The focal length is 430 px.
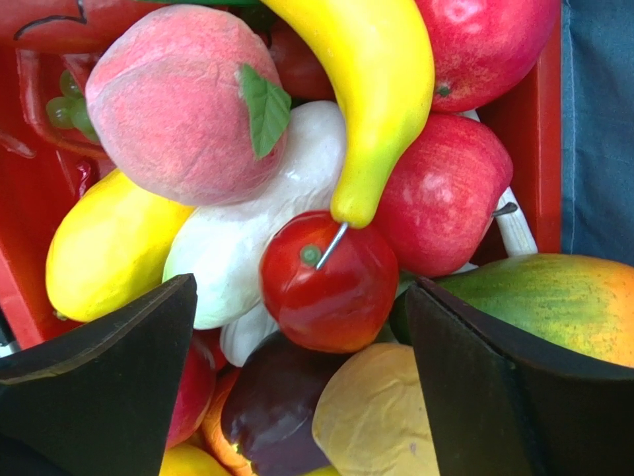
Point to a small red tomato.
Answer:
(329, 282)

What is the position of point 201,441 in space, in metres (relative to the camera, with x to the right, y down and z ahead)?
(-0.071, 0.125, 0.258)

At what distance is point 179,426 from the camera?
21.4 cm

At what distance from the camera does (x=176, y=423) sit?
0.21 m

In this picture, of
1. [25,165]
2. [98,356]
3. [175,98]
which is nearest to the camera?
[98,356]

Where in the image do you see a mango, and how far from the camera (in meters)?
(567, 303), 0.181 meters

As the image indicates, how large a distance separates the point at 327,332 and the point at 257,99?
8.7 centimetres

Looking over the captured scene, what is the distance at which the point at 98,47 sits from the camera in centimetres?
16.7

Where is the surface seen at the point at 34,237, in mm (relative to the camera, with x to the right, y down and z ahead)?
(-147, 0, 214)

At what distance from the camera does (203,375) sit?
22.5cm

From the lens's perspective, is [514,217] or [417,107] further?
[514,217]

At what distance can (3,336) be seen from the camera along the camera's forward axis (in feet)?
0.94

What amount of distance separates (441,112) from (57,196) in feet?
0.70

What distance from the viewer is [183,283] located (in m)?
0.14

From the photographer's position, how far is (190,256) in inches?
7.42

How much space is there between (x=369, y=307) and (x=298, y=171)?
0.07 metres

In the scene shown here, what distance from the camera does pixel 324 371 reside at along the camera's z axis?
21.0cm

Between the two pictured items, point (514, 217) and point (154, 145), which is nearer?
point (154, 145)

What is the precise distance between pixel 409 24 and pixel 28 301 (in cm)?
21.3
